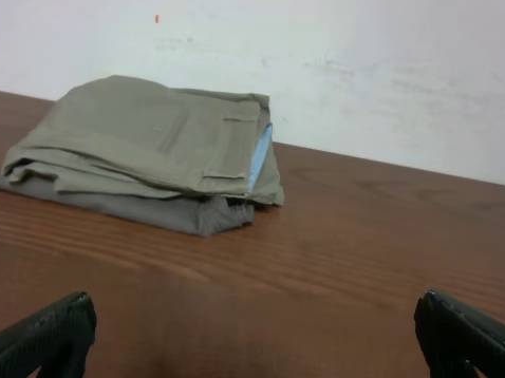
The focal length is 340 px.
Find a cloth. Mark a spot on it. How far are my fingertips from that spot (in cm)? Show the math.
Where the fingertips would meet: at (253, 309), depth ≈ 9.5 cm
Cloth: at (192, 215), depth ≈ 37.2 cm
Forward = object depth - fingertip depth = 37.2 - 9.5 = 27.7 cm
Right of the fingertips ≈ -6.9 cm
Down from the fingertips ≈ -0.4 cm
Distance = √(forward² + right² + down²) = √(27.7² + (-6.9)² + (-0.4)²) = 28.5 cm
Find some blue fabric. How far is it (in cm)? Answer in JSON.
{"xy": [262, 146], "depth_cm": 47.7}
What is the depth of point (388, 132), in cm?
59.7
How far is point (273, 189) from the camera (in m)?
0.421
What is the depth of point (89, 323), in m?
0.093
